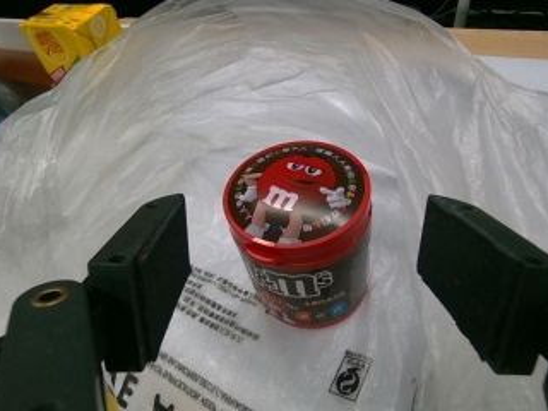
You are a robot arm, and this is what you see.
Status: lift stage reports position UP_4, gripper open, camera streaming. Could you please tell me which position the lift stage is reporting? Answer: The lift stage is reporting position UP_4.
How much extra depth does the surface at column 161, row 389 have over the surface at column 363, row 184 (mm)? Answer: 29 millimetres
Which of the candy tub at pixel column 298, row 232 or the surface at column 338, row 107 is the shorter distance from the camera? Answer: The candy tub at pixel column 298, row 232
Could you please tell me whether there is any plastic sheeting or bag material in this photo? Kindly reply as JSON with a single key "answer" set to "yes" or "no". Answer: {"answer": "yes"}
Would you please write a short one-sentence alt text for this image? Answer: A small red and brown M&M's tub sits on a translucent plastic bag between two black gripper fingers.
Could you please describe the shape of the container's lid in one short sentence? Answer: The lid is round, like a disc.
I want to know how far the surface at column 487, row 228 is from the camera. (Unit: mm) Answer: 78 millimetres
